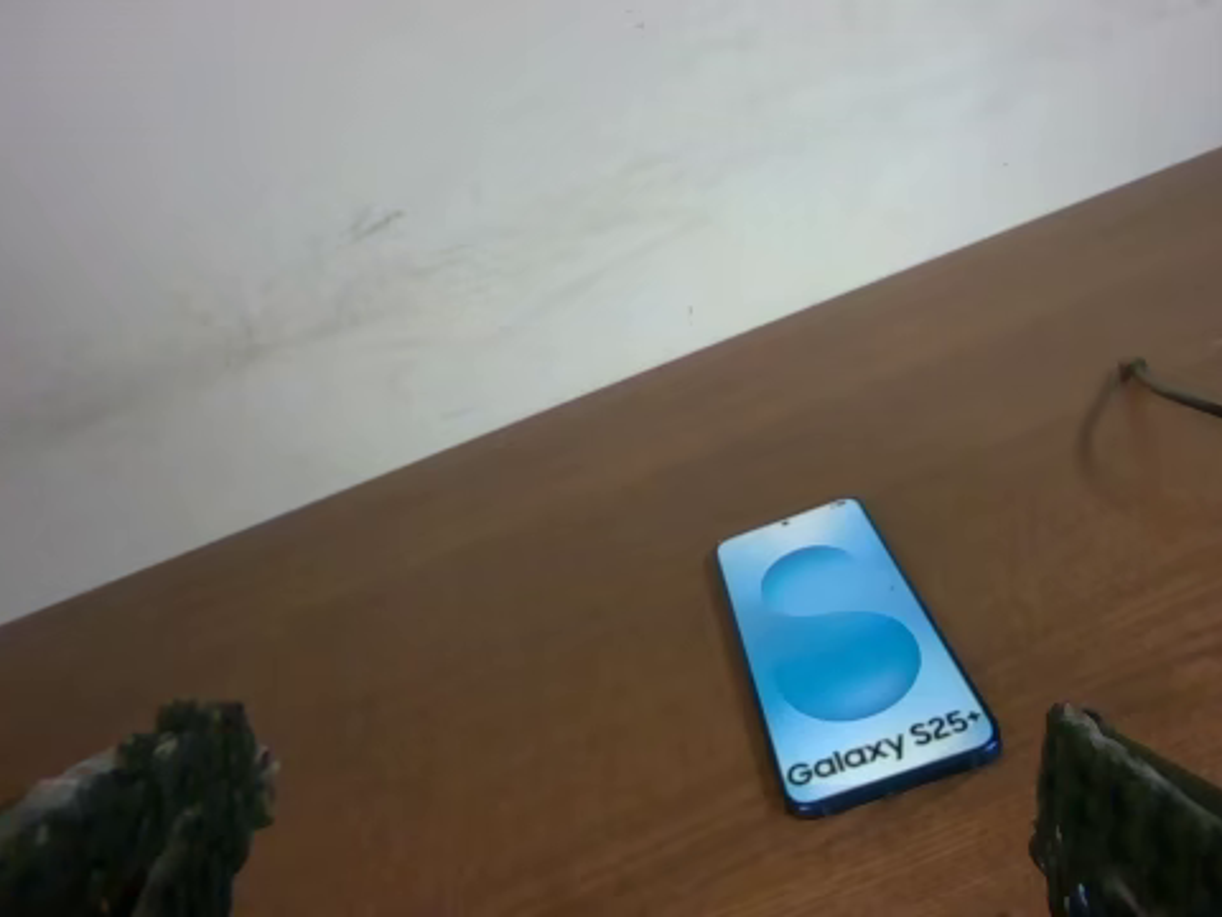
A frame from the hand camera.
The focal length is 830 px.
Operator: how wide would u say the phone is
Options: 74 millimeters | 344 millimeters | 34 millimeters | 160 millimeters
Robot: 74 millimeters
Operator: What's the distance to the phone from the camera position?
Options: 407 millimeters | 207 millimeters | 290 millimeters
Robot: 290 millimeters
